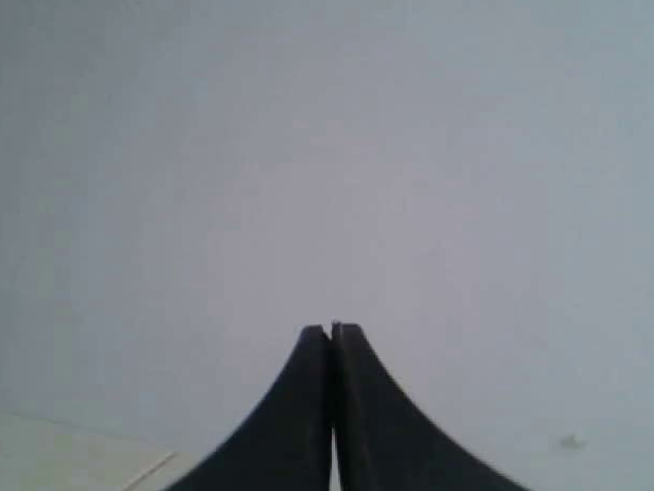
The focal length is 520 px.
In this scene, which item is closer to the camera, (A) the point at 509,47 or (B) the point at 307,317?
(A) the point at 509,47

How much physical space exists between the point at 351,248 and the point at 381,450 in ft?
1.97

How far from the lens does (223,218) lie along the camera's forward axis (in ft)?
2.31

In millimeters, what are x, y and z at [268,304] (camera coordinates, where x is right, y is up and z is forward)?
(-79, -79, 707)

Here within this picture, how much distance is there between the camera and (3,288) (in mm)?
798

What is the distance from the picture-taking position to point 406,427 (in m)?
0.08

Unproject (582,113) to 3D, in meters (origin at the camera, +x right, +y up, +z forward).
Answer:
(0.285, 0.148, 0.586)

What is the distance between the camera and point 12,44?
0.73m

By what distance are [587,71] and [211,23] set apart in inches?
18.00

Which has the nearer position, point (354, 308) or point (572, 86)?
point (572, 86)

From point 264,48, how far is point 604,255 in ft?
1.56

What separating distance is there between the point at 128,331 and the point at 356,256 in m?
0.35

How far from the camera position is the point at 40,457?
694mm

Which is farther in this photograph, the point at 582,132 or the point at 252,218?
the point at 252,218

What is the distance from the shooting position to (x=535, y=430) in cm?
64.1

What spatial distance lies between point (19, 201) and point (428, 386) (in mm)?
631

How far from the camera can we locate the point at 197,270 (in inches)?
28.49

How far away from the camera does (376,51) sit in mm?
629

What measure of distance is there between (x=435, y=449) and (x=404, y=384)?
0.63 metres

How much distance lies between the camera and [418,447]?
71 mm

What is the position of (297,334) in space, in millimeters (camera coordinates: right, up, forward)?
(-40, -118, 702)
